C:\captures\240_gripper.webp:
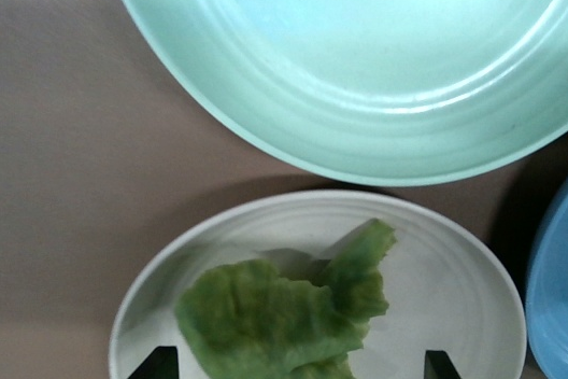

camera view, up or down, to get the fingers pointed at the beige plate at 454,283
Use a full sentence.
Pointing the TCP at the beige plate at 454,283 means moving it in the image up.

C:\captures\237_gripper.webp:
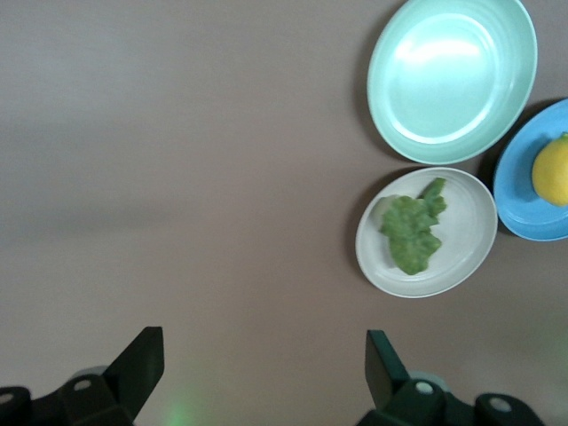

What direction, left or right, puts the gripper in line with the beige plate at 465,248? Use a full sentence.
Relative to the end effector, the beige plate at 465,248 falls on the right.

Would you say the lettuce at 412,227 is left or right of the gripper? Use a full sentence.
Relative to the gripper, the lettuce at 412,227 is on the right.

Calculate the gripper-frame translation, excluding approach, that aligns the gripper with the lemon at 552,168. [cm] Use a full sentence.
Pointing the fingers straight at the lemon at 552,168 calls for a shift of 33.7 cm to the right and 9.8 cm up.

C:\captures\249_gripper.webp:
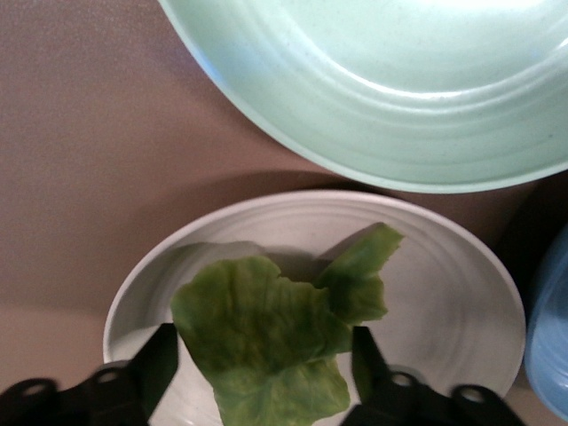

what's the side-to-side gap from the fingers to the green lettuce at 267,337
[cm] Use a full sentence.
The arm's lateral step to align the jaws with the green lettuce at 267,337 is 0.3 cm to the right.

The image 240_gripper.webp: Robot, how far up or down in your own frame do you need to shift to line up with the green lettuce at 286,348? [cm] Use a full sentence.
In the wrist view, the vertical jog that puts the tool tip in line with the green lettuce at 286,348 is 0.4 cm up.

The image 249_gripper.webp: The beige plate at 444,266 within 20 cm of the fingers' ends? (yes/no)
Yes.

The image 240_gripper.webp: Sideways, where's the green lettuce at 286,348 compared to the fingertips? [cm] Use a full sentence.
With respect to the gripper tips, the lateral displacement of the green lettuce at 286,348 is 0.7 cm to the left.

